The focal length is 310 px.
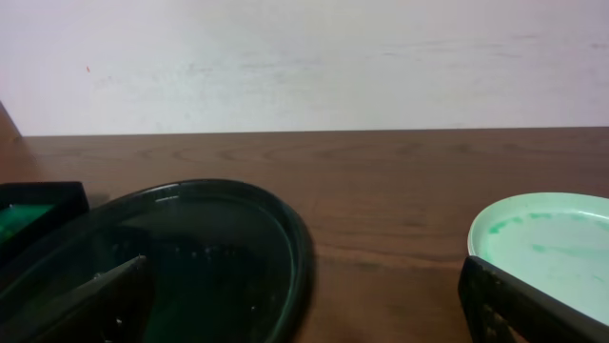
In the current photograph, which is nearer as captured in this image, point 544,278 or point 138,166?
point 544,278

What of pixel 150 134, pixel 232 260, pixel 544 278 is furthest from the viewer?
pixel 150 134

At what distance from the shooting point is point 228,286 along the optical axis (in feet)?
1.01

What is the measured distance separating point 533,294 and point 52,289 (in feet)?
1.42

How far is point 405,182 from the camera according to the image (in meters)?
0.43

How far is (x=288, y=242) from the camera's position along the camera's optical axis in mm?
347

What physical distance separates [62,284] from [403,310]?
361mm

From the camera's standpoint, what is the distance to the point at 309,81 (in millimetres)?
577

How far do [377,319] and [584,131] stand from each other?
49.1 centimetres

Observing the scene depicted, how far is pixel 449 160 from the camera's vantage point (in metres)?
0.47

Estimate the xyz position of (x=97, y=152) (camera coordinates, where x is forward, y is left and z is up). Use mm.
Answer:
(685, 457, 39)

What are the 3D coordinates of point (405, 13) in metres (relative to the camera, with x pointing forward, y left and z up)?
(0.489, -0.166, 0.249)

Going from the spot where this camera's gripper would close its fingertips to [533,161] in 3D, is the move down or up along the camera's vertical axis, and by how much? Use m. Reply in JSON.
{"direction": "up", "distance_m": 0.047}

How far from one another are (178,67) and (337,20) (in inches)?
13.28

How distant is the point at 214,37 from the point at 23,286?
0.47m

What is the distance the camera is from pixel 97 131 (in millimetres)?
785

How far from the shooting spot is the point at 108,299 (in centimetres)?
7.4

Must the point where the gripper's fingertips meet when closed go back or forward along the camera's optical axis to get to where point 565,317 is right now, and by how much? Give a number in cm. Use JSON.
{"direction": "back", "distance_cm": 3.5}

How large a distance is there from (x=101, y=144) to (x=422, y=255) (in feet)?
2.45

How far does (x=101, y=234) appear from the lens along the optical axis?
1.338 ft

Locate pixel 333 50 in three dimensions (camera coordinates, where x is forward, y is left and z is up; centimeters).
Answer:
(54.0, -5.6, 20.9)

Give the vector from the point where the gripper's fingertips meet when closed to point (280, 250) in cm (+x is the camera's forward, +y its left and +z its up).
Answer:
(24.6, 2.3, -5.3)

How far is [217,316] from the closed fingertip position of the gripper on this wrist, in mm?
221

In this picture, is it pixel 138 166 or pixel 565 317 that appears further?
pixel 138 166

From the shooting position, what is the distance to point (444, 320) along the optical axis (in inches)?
9.98

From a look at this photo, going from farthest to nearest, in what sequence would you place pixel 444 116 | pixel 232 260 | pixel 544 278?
pixel 444 116 > pixel 232 260 > pixel 544 278
